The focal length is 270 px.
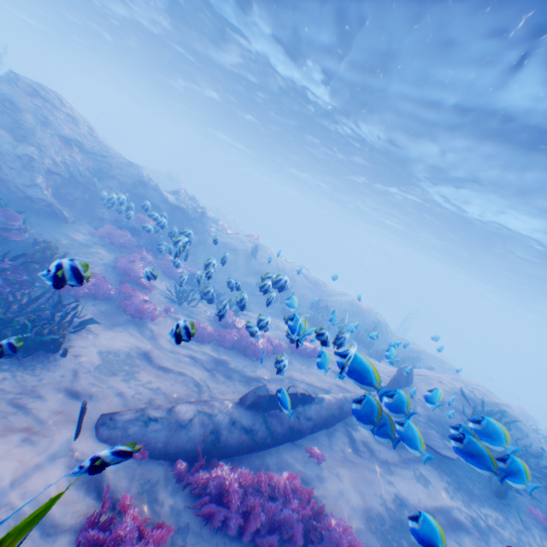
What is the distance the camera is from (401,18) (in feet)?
28.8

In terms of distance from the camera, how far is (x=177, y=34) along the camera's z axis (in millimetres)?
17750

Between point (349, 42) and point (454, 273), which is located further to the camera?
point (454, 273)

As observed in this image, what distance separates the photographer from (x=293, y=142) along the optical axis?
26047 mm

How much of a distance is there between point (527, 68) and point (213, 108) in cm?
2784

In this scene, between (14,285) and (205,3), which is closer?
(14,285)

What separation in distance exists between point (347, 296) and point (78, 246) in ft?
53.2

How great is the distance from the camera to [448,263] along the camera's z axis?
4234 cm

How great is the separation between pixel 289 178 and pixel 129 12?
28.7 metres

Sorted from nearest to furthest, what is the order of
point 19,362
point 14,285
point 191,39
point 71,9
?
point 19,362
point 14,285
point 191,39
point 71,9

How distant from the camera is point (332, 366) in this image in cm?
1132

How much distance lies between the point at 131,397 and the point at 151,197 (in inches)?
494

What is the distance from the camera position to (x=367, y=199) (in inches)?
1241

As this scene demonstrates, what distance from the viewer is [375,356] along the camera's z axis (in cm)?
1541

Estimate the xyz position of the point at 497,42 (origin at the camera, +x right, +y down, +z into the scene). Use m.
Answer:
(6.49, -6.71, 7.94)

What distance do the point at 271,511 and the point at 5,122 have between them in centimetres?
1657

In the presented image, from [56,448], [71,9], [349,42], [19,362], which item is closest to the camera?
[56,448]

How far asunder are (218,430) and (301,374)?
479cm

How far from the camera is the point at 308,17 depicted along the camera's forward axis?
35.1 ft

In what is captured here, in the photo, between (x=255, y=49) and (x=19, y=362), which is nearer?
(x=19, y=362)

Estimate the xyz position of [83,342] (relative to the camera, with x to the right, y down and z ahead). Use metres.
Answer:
(-5.12, 1.85, 7.36)

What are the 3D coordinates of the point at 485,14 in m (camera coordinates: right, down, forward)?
(5.73, -7.03, 7.41)

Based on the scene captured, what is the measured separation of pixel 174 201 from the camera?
16.9 meters
